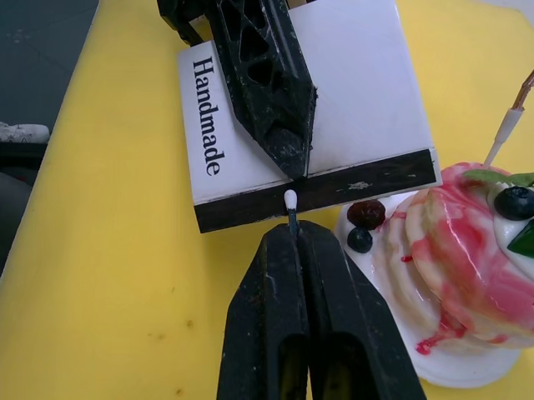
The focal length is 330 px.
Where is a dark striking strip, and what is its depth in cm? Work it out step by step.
Position in the image: (410, 170)
Opposite edges: (197, 221), (433, 165)
Apparent size = sqrt((433 - 197)**2 + (221 - 165)**2) = 243 px
Real size ~ 8.2 cm
Distance = focal length * real size / apparent size = 330 * 8.2 / 243 = 11.1 cm
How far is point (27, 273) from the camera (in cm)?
14.1
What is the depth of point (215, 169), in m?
0.120
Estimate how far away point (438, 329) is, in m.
0.152
